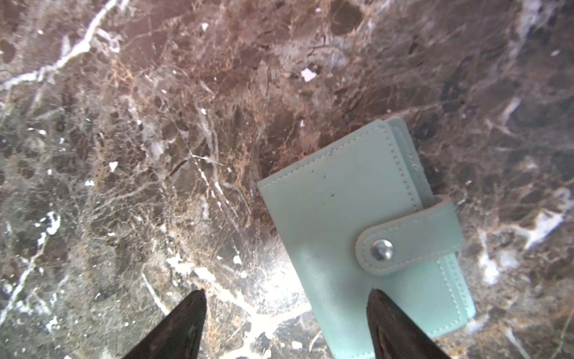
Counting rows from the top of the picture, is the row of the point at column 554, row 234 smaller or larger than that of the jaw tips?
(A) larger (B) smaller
(B) smaller
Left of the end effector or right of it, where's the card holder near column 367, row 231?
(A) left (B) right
(B) right
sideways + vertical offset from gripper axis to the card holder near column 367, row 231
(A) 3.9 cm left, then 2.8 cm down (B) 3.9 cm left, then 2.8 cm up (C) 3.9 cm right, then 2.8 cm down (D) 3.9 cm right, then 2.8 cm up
(D) 3.9 cm right, then 2.8 cm up
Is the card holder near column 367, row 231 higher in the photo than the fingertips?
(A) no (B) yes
(B) yes
